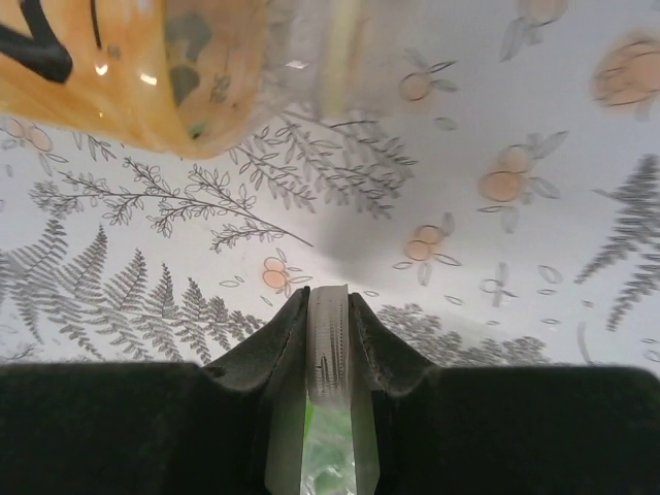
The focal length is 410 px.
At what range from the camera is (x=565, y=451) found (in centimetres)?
3.0

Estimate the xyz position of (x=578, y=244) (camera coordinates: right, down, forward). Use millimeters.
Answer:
(85, 0, 139)

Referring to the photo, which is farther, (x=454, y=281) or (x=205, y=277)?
(x=205, y=277)

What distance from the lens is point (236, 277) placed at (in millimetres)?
176

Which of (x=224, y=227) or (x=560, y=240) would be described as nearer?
(x=560, y=240)

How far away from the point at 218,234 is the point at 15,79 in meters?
0.094

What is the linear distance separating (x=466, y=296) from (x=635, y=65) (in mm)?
90

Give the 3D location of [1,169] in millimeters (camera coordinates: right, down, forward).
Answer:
(-137, -32, 167)

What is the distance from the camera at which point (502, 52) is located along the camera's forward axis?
111 millimetres

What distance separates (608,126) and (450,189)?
4.8cm

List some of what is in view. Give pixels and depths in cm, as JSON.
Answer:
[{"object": "pale cap", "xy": [330, 345], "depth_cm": 12.4}]

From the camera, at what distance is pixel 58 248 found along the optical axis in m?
0.187

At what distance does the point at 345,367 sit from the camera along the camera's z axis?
0.123 m

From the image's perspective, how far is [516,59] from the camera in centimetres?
11.1

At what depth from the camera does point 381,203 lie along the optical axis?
0.144 meters

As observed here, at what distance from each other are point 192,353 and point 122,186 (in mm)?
96

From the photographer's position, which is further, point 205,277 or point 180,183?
point 205,277

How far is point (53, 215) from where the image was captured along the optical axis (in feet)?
0.576
